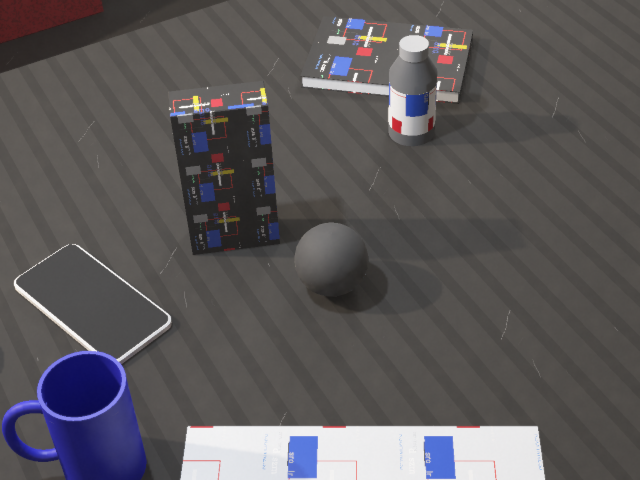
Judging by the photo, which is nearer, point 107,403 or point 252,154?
point 107,403

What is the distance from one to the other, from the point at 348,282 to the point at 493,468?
0.216 m

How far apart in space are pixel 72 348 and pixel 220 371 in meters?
0.141

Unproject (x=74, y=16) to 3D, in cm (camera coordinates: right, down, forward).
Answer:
(-58.3, -53.1, 264.3)

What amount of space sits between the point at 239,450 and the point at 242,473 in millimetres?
23

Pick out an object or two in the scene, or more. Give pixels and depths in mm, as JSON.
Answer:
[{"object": "book", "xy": [374, 50], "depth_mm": 1311}, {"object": "mug", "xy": [90, 437], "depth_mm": 843}]

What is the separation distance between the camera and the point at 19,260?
110.5 cm

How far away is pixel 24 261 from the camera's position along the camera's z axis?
110.3 centimetres

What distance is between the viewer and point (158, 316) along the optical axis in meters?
1.033

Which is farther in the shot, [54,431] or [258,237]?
[258,237]

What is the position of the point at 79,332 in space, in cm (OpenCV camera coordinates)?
(-22.1, 8.5, 102.3)

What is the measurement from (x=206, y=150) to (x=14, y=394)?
0.276 m

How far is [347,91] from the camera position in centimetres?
128.2

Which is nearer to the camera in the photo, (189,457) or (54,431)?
(54,431)

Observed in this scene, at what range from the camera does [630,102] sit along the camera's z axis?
1.251m

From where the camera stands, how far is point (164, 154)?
121.4 centimetres

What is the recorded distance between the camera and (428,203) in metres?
1.143

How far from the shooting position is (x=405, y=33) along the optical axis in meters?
1.334
